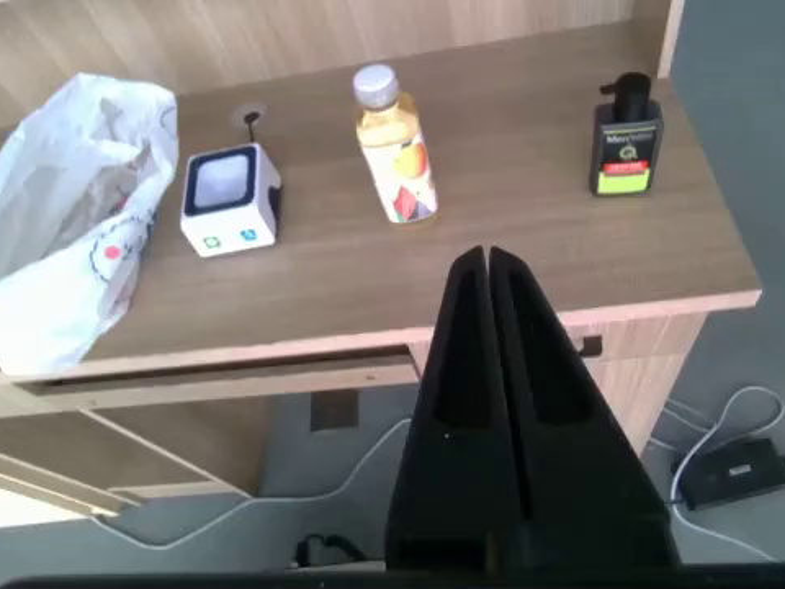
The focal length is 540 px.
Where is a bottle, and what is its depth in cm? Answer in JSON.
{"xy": [393, 144], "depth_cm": 51.6}
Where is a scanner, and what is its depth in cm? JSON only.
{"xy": [228, 202], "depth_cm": 60.6}
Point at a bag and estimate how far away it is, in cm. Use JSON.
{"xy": [58, 205], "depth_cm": 64.0}
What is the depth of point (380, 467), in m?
1.16
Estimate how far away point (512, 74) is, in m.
0.76
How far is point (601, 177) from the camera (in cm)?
57.5
